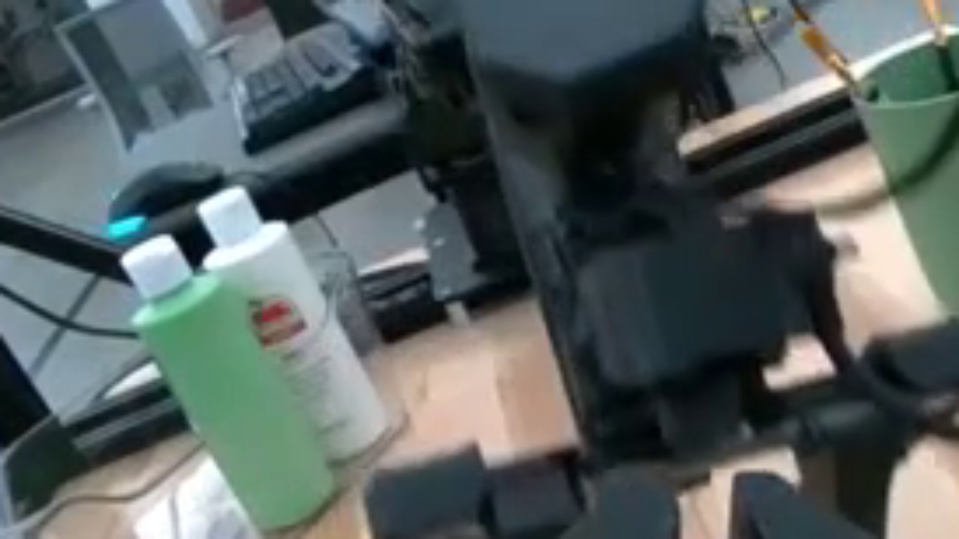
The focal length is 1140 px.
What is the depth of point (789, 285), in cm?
27.8
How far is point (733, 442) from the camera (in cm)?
31.1
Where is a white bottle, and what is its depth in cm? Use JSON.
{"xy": [260, 264], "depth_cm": 59.9}
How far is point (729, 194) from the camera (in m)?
0.816
